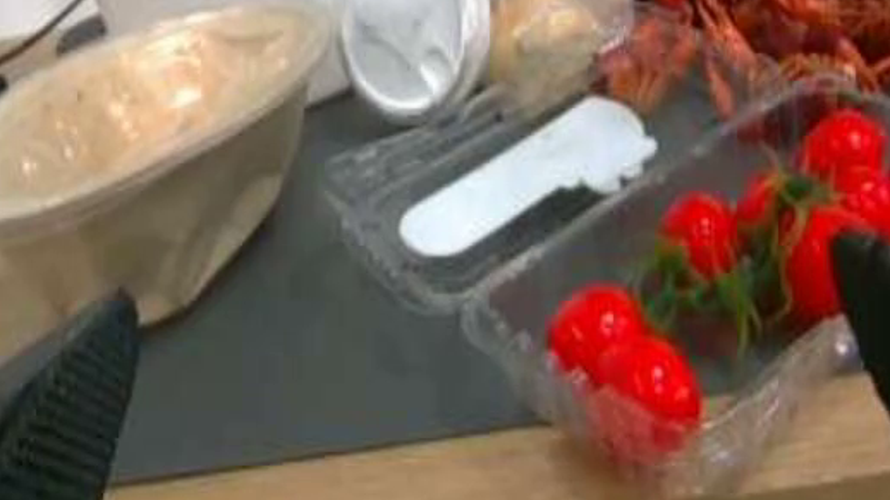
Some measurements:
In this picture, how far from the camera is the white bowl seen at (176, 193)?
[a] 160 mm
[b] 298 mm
b
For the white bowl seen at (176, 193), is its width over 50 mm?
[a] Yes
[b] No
a
